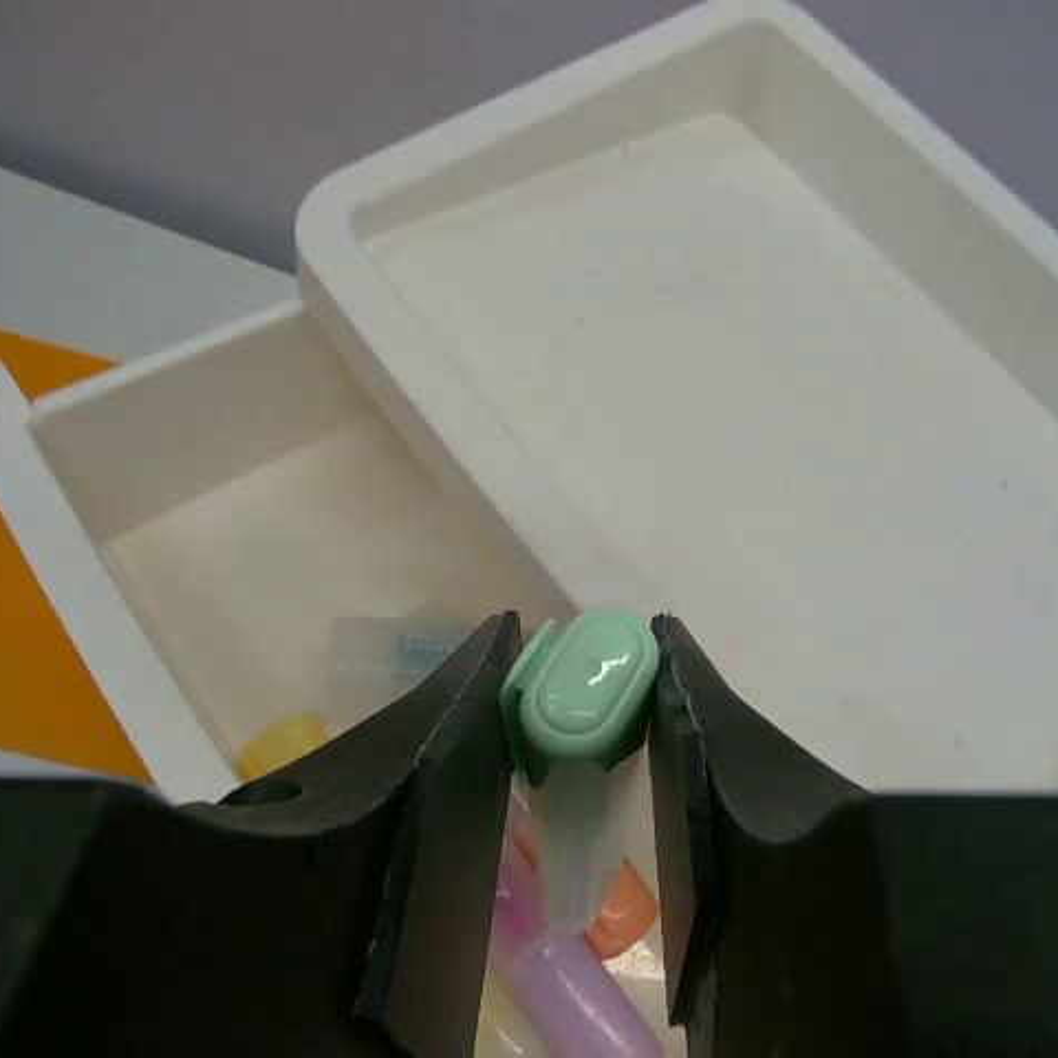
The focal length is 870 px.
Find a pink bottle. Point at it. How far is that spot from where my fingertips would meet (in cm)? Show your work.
Where the fingertips would meet: at (583, 638), depth ~ 14.9 cm
Pink bottle: at (563, 986), depth ~ 22.3 cm
Ahead = object depth - fingertip depth = 22.3 - 14.9 = 7.4 cm
Right of the fingertips ~ -0.8 cm
Down from the fingertips ~ 9.9 cm
Distance = sqrt(ahead**2 + right**2 + down**2) = sqrt(7.4**2 + (-0.8)**2 + 9.9**2) = 12.4 cm
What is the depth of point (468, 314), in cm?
24.2
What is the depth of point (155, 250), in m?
0.517
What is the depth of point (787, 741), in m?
0.092
